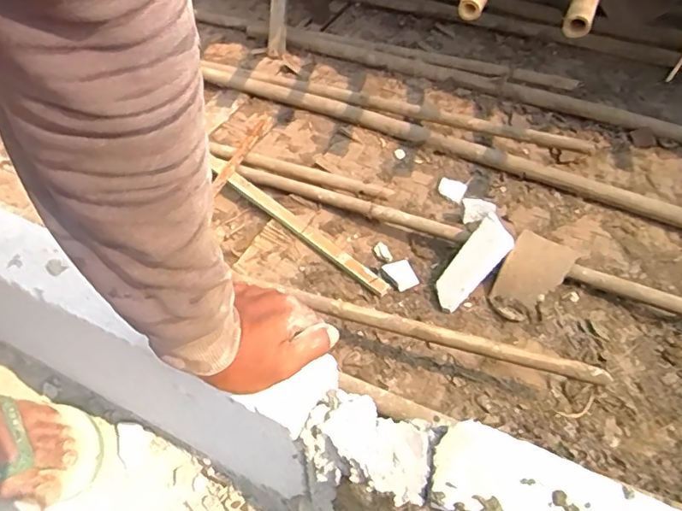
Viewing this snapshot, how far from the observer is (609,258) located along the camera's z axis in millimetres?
1482

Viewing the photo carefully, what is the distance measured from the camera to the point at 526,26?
7.443ft

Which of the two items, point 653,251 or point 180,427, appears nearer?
point 180,427

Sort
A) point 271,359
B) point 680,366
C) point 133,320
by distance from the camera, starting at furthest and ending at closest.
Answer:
point 680,366 → point 271,359 → point 133,320

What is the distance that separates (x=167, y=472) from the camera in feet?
2.118

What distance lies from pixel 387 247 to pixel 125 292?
47.02 inches

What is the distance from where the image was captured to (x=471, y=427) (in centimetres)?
43.2

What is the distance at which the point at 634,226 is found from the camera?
61.70 inches

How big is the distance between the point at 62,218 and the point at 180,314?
0.321 feet

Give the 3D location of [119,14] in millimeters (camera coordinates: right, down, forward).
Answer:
(-100, -109, 247)

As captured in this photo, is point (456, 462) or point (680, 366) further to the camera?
point (680, 366)

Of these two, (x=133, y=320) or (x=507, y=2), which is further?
(x=507, y=2)

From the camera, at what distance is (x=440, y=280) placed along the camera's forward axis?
1416 millimetres

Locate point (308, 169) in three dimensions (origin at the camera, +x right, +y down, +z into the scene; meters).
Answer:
(-0.099, -0.261, 1.664)

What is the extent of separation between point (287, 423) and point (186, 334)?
121 millimetres

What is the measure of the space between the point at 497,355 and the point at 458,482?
2.547 feet

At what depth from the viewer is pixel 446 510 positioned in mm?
397

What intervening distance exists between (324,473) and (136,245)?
249 mm

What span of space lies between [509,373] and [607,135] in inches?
39.41

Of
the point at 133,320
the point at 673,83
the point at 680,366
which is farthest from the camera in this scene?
the point at 673,83

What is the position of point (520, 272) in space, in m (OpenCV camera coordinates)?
(0.456, 0.042, 1.395)

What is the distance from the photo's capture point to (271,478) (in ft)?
1.845

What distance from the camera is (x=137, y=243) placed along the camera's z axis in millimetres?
335
